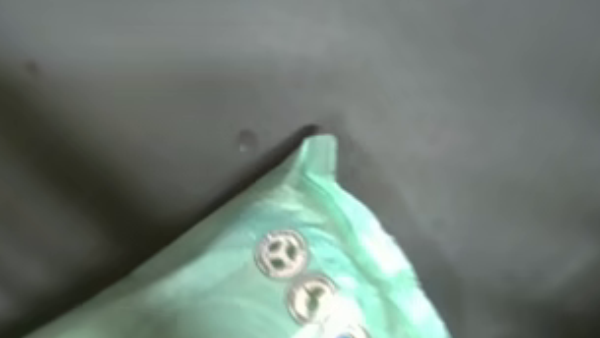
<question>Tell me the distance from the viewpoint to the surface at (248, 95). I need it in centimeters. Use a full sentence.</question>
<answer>The distance between the lens and the surface at (248, 95) is 17.8 centimeters.</answer>
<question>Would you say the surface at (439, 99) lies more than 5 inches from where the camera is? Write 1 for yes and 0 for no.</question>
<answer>1</answer>
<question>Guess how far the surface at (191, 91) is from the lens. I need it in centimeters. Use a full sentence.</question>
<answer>Looking through the camera, the surface at (191, 91) is about 17.5 centimeters away.</answer>
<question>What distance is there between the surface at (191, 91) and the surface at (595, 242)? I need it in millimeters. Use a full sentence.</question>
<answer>As the crow flies, the surface at (191, 91) to the surface at (595, 242) is 128 millimeters.</answer>
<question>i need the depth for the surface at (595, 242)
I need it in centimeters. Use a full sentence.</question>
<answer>Relative to the camera, the surface at (595, 242) sits at a depth of 19.9 centimeters.</answer>
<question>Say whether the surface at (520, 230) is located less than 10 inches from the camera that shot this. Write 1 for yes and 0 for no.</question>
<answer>1</answer>
